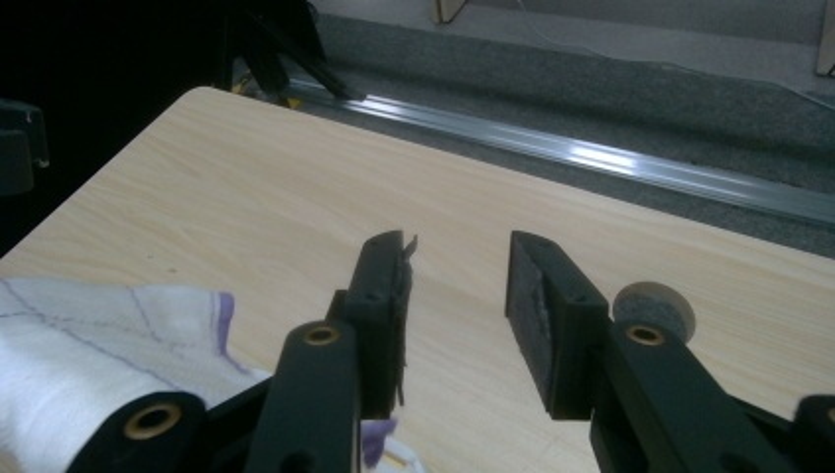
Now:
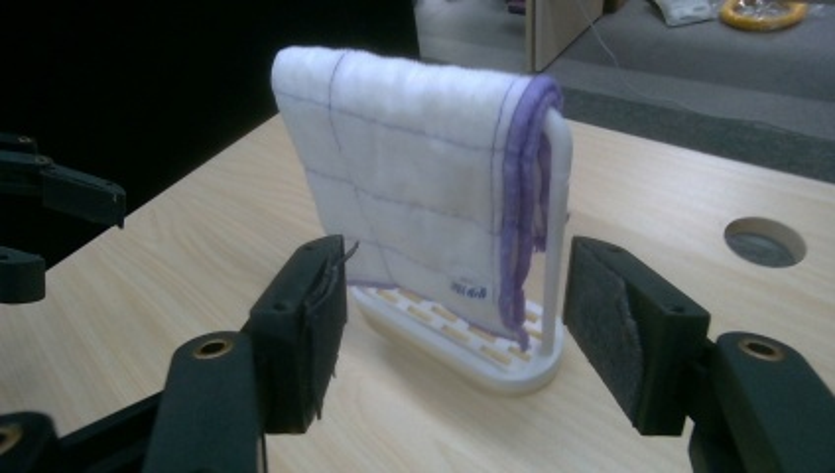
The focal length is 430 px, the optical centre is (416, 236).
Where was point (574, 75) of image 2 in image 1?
[483, 24]
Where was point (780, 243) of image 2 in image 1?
[672, 306]
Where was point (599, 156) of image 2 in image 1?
[481, 204]
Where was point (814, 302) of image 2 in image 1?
hidden
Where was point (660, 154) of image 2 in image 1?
[547, 196]
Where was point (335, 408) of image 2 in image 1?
out of view
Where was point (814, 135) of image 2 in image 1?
[715, 73]
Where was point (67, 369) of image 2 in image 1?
out of view
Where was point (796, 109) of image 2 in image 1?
[698, 46]
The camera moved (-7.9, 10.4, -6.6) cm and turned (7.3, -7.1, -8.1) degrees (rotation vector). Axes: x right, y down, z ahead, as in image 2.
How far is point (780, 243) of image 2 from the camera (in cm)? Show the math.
In image 1: (672, 306)
Lens distortion: small
Corrected for the turn = (672, 306) rotated by (-7.3, 7.1, 8.1) degrees = (743, 417)
Parallax in y = 417 - 243 = 174 px
Pixels from centre = 417 - 236 = 181 px
Depth = (focal length * move down - pixels from centre * move ahead) / parallax = (430 * 10.4 - 181 * (-6.6)) / 174 = (4472 - (-1194.6)) / 174 = 5666.6 / 174 = 32.6 cm
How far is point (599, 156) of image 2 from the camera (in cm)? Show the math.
In image 1: (481, 204)
Lens distortion: small
Corrected for the turn = (481, 204) rotated by (-7.3, 7.1, 8.1) degrees = (537, 272)
Parallax in y = 272 - 156 = 116 px
Pixels from centre = 272 - 236 = 36 px
Depth = (focal length * move down - pixels from centre * move ahead) / parallax = (430 * 10.4 - 36 * (-6.6)) / 116 = (4472 - (-237.6)) / 116 = 4709.6 / 116 = 40.6 cm
